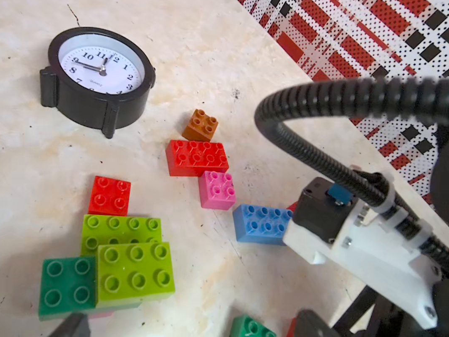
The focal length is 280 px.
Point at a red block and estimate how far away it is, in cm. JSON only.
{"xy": [193, 156], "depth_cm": 29.3}
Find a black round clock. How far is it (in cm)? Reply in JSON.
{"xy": [98, 78], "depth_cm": 29.6}
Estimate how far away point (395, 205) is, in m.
0.139
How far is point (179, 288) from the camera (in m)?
0.242
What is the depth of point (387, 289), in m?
0.157
